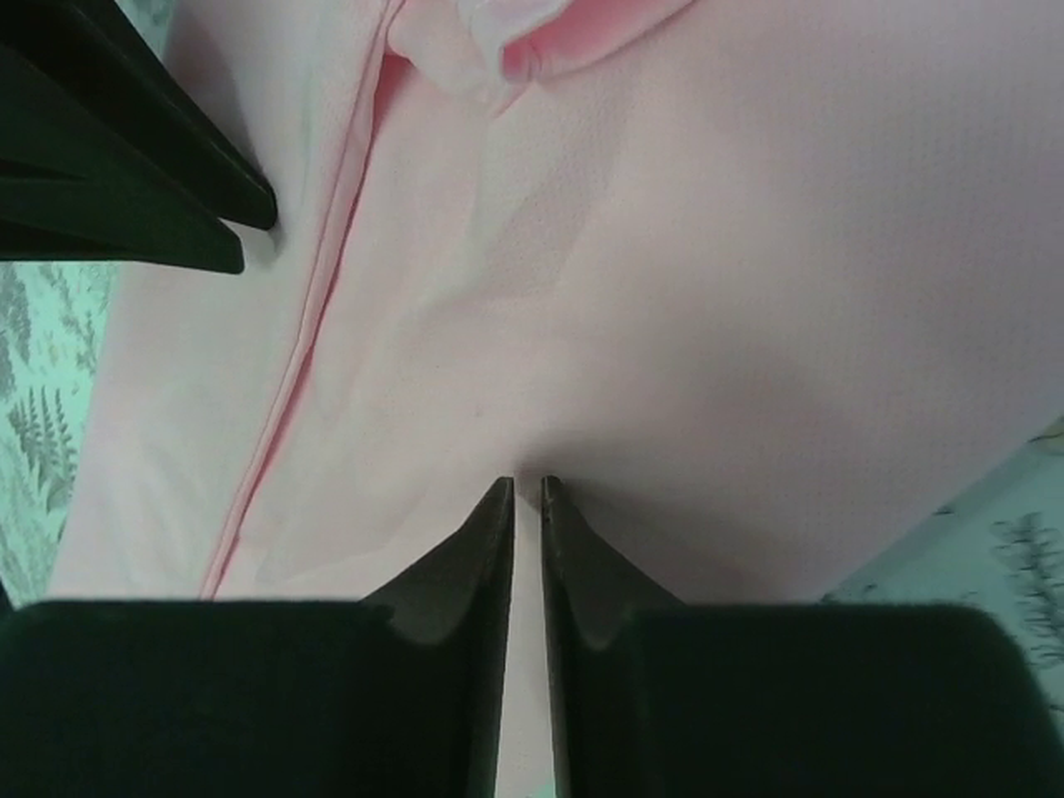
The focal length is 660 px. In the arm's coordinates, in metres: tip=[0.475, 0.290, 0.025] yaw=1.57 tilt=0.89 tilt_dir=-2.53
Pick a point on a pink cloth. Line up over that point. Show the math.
Pink cloth: pixel (719, 266)
Spot straight below the gripper: (533, 487)
Error right in the picture ≈ 0.042 m
Error up in the picture ≈ 0.049 m
Picture right, in the arm's axes = (cos(yaw), sin(yaw)) = (cos(1.57), sin(1.57)) = (0.001, 1.000)
Picture up, in the arm's axes = (-sin(yaw), cos(yaw)) = (-1.000, 0.001)
Move = error right × picture right + error up × picture up = 0.042 × (0.001, 1.000) + 0.049 × (-1.000, 0.001) = (-0.049, 0.042) m
New position = tip + move = (0.475, 0.290) + (-0.049, 0.042) = (0.426, 0.332) m
Length of the move = √((-0.049)² + 0.042²) = 0.065 m
Already lined up (within 0.02 m)? 0.065 ≥ 0.02, so no
